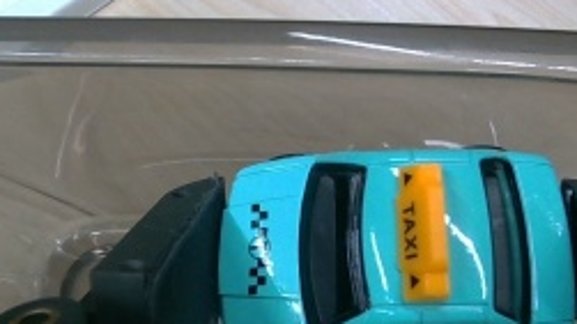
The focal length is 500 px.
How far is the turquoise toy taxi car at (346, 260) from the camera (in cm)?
8.2
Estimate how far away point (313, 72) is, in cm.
9.3
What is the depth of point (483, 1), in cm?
23.9
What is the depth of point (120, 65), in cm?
9.7
